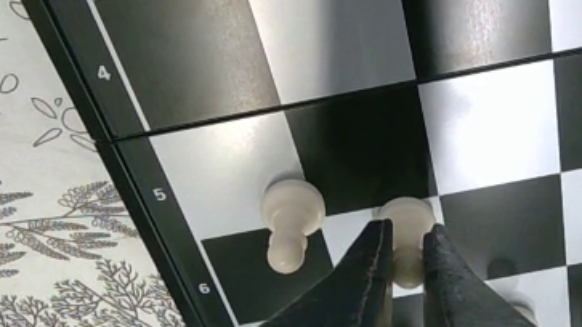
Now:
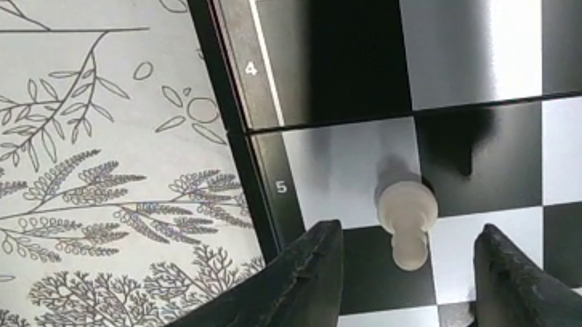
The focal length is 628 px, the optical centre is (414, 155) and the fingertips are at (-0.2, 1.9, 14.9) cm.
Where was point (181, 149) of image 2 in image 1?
[64, 162]
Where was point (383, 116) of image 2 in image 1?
[254, 112]
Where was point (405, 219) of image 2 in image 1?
[286, 220]
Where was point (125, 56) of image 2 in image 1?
out of view
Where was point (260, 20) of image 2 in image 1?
[103, 20]
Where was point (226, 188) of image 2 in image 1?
[118, 199]
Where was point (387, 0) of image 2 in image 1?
out of view
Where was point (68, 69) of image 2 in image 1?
out of view
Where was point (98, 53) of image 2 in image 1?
out of view
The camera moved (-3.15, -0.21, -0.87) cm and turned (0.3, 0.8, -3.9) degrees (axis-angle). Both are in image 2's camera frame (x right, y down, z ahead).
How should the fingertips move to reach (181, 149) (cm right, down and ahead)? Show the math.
Same point in image 1: (64, 162)
Lens distortion: small
With the camera's turn undone = (64, 162) rotated by (-0.3, -0.8, 3.9) degrees = (53, 141)
Parallax in x = 53 − 181 = -128 px
Pixels from centre = 53 − 414 = -361 px
Depth = (focal length × move right − pixels from centre × move ahead) / parallax = (628 × (-3.15) − (-361) × (-0.87)) / (-128) = (-1978.2 − 314.07) / (-128) = -2292.27 / (-128) = 17.9 cm
Right of the camera = (x − centre x) × depth / focal length = (181 − 414) × 17.9 / 628 = -6.6 cm
Down from the camera = (y − centre y) × depth / focal length = (149 − 155) × 17.9 / 628 = -0.2 cm
From the fingertips = (right, down, depth) − fingertips = (-6.6, -0.2, 17.9) − (-0.2, 1.9, 14.9) = (-6.4, -2.1, 3.0) cm
Between the fingers? no
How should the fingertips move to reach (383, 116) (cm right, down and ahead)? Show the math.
Same point in image 1: (254, 112)
Lens distortion: small
With the camera's turn undone = (254, 112) rotated by (-0.3, -0.8, 3.9) degrees = (248, 104)
Parallax in x = 248 − 383 = -135 px
Pixels from centre = 248 − 414 = -166 px
Depth = (focal length × move right − pixels from centre × move ahead) / parallax = (628 × (-3.15) − (-166) × (-0.87)) / (-135) = (-1978.2 − 144.42) / (-135) = -2122.62 / (-135) = 15.7 cm
Right of the camera = (x − centre x) × depth / focal length = (383 − 414) × 15.7 / 628 = -0.8 cm
Down from the camera = (y − centre y) × depth / focal length = (116 − 155) × 15.7 / 628 = -1.0 cm
From the fingertips = (right, down, depth) − fingertips = (-0.8, -1.0, 15.7) − (-0.2, 1.9, 14.9) = (-0.6, -2.9, 0.8) cm
Between the fingers? no
